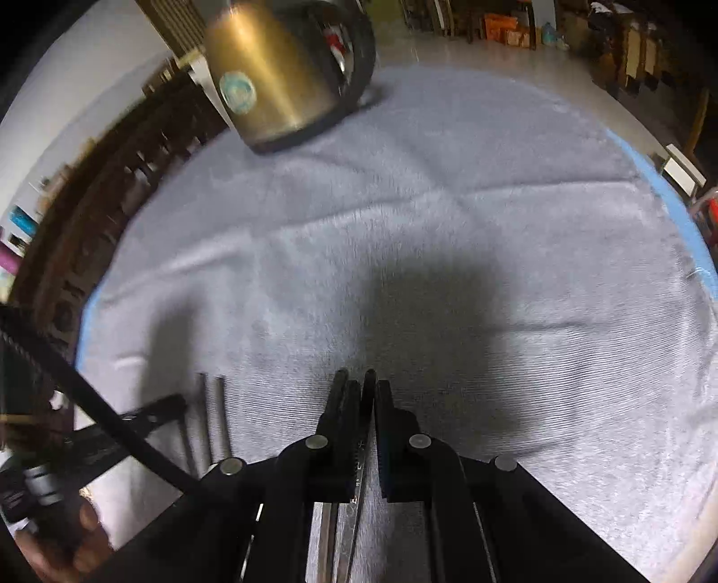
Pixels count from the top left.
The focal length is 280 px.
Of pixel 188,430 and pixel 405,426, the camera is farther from pixel 188,430.
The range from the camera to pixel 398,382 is 13.9 centimetres.
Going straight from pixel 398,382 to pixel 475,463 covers 6.9 centimetres.
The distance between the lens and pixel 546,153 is 16.9 centimetres.
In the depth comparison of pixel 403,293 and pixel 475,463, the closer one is pixel 475,463.
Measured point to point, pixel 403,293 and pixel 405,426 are 8.4 centimetres apart.
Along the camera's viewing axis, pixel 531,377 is 11.9 centimetres out.
